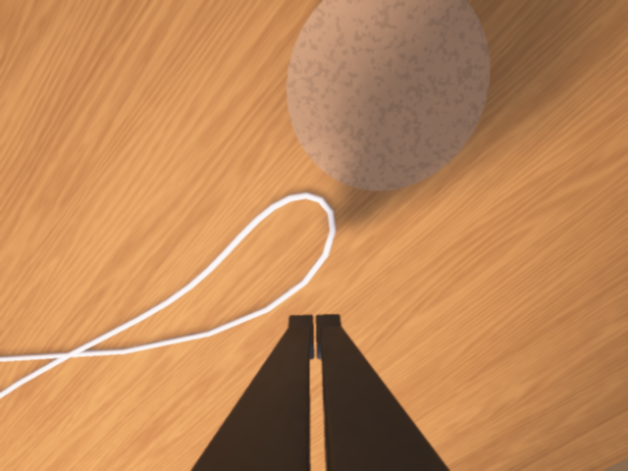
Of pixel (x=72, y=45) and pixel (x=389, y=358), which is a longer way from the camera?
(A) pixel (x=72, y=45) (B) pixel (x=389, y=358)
(B) pixel (x=389, y=358)

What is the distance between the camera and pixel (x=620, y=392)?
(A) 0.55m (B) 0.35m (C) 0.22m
(C) 0.22m

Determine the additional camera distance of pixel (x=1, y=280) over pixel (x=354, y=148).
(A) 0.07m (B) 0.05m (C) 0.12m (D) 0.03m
(D) 0.03m

